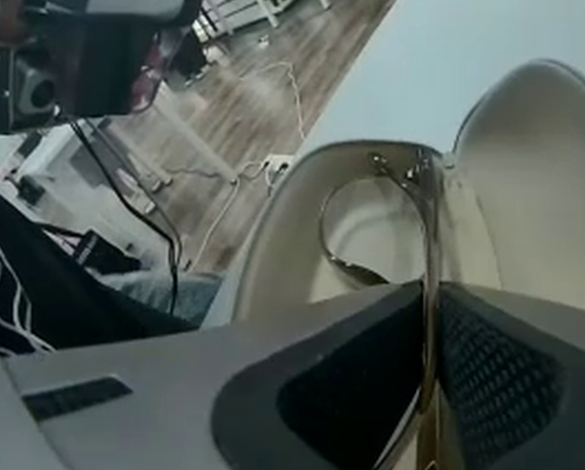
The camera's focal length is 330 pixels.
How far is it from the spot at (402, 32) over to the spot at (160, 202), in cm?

232 cm

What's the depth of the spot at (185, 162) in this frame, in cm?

250 cm

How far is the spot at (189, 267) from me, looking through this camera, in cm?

181 cm

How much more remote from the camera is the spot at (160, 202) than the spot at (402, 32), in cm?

211 cm

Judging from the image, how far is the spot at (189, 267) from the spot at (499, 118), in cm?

181 cm

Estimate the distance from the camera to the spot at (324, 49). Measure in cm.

225 cm

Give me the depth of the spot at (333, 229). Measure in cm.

17 cm

